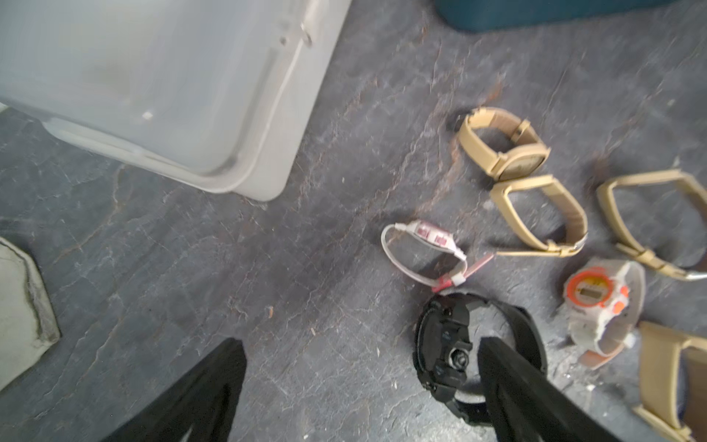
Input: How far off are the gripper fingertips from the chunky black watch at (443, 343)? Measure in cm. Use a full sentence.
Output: The gap from the gripper tips to the chunky black watch at (443, 343) is around 7.4 cm.
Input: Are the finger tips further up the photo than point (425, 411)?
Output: Yes.
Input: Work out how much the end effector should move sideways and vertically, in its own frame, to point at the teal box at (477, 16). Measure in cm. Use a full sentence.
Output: The in-plane displacement from the gripper axis to the teal box at (477, 16) amounts to 10.2 cm to the right and 13.4 cm up.
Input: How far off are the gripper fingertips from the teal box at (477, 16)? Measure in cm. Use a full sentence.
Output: The gap from the gripper tips to the teal box at (477, 16) is around 25.7 cm.
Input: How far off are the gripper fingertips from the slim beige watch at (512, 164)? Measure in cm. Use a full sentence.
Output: The gap from the gripper tips to the slim beige watch at (512, 164) is around 16.5 cm.
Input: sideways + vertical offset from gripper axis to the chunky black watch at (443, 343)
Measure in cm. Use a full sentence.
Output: In the gripper's frame, pointing the fingers straight at the chunky black watch at (443, 343) calls for a shift of 5.1 cm to the right and 4.1 cm down.
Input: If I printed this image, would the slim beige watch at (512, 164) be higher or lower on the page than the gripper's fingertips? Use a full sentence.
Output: In the image, the slim beige watch at (512, 164) appears higher than the gripper's fingertips.
